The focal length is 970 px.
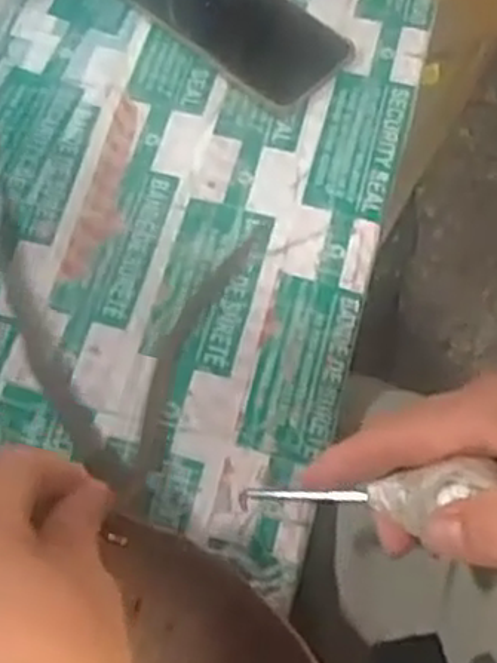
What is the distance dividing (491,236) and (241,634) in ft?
3.376

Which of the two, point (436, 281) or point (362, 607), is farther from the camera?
point (436, 281)

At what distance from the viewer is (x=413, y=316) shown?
1331 millimetres

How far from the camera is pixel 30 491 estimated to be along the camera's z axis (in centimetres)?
37.4

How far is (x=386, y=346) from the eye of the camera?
4.310ft

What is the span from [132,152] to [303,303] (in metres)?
0.149

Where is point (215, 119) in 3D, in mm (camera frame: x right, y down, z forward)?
(-21, -139, 626)

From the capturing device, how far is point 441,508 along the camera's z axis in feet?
1.207

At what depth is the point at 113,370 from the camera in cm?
55.2

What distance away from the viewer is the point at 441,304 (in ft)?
4.401

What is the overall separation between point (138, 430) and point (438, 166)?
98.0cm

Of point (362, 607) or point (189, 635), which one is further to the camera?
point (362, 607)

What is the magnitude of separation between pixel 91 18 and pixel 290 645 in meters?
0.424

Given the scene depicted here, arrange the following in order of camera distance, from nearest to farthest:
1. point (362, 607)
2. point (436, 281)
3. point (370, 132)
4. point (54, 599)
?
point (54, 599)
point (362, 607)
point (370, 132)
point (436, 281)

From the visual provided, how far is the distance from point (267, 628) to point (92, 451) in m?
0.131

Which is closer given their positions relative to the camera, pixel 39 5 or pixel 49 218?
pixel 49 218

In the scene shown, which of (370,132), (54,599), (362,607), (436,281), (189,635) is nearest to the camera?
(54,599)

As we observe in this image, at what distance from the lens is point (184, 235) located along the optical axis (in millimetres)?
592

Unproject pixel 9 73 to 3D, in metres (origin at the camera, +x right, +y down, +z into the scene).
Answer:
(-0.160, -0.173, 0.627)

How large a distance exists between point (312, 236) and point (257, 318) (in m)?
0.065

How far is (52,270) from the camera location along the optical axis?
56.9 centimetres

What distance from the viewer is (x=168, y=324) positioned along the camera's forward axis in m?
0.565

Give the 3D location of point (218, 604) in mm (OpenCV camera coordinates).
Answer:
(-14, 122, 459)
